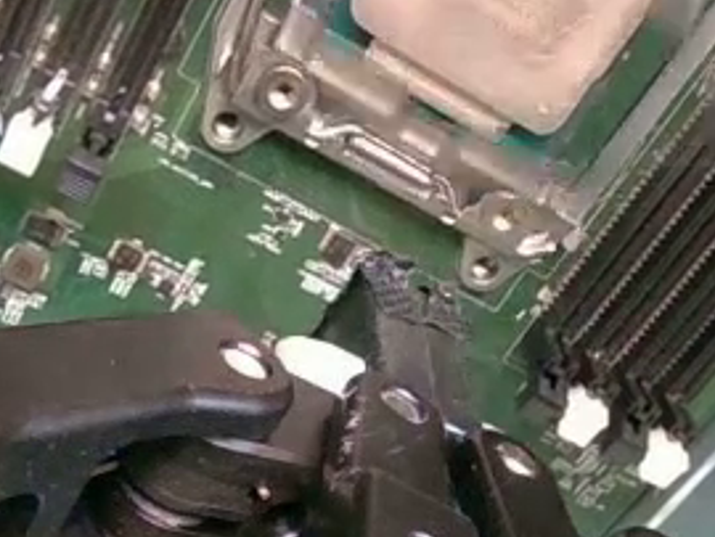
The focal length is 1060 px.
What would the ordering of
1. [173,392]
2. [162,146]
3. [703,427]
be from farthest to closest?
[703,427] → [162,146] → [173,392]

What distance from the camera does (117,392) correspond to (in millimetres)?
95

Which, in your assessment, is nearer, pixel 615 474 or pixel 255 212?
pixel 255 212

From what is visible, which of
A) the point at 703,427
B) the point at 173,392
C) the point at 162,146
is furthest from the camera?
the point at 703,427

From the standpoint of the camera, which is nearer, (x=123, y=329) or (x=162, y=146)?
(x=123, y=329)

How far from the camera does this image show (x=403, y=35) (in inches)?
7.02

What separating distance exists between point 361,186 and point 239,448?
0.321 ft

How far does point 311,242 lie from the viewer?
203 millimetres

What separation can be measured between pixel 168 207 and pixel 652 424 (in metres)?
0.10

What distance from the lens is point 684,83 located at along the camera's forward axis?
7.54 inches

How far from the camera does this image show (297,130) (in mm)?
188

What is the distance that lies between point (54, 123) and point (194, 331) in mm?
78

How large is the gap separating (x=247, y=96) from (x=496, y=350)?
0.238 feet

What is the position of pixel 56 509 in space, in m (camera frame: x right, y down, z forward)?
(-0.028, 0.022, 0.094)

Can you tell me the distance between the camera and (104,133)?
18.1cm

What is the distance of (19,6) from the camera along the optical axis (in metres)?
0.18

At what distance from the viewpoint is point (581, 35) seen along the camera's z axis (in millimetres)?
179

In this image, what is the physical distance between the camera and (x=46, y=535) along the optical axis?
94mm

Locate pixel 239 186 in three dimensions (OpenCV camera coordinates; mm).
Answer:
(-22, -15, 197)

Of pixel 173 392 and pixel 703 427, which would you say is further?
pixel 703 427

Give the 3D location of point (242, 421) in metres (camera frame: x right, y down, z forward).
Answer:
(-0.012, 0.016, 0.107)

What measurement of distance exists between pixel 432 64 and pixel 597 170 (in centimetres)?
3.9

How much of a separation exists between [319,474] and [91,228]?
0.10 metres
